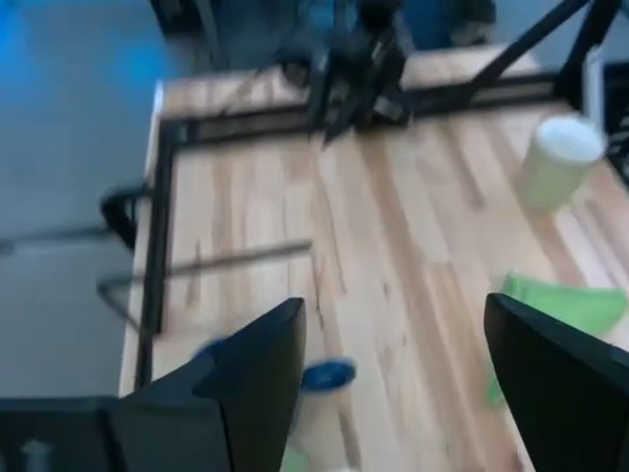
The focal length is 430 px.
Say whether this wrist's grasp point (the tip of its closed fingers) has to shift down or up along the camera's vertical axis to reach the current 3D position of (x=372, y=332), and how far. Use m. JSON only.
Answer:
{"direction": "down", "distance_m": 0.105}

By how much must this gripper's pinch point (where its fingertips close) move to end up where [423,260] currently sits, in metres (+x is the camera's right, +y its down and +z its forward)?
(0.138, 0.015, 0.493)

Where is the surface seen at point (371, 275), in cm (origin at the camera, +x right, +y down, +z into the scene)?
(8.1, 5.6, 59.4)

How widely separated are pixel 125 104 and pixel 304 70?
6.786 feet

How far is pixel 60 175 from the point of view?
6.750ft

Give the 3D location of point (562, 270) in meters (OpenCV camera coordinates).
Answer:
(0.351, 0.049, 0.567)

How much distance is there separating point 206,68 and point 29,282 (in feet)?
4.687

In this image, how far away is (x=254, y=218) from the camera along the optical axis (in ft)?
2.212

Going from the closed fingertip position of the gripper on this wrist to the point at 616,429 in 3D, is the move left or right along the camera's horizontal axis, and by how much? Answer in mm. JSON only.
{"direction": "right", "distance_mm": 23}

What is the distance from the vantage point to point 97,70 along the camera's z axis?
100.04 inches

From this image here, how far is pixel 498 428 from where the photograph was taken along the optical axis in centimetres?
46.4

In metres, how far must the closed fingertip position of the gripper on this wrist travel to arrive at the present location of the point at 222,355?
0.049

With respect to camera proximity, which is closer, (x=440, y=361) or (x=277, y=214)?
(x=440, y=361)

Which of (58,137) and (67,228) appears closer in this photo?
(67,228)

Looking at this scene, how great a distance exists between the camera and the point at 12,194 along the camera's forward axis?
2.011 m

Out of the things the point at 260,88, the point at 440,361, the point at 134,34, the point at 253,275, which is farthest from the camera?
the point at 134,34

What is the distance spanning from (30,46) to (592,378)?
11.152 ft

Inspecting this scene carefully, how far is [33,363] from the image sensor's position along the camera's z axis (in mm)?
1529

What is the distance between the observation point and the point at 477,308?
0.549m

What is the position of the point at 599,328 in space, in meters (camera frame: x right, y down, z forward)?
(0.360, 0.117, 0.500)

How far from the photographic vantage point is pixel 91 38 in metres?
2.747

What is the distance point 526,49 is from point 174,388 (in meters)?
0.777

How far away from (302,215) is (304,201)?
0.029 metres

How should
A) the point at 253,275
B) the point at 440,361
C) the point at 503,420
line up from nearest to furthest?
the point at 503,420
the point at 440,361
the point at 253,275

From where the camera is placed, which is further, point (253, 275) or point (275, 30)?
point (275, 30)

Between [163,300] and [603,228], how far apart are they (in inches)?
25.56

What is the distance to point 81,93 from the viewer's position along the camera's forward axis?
241.7cm
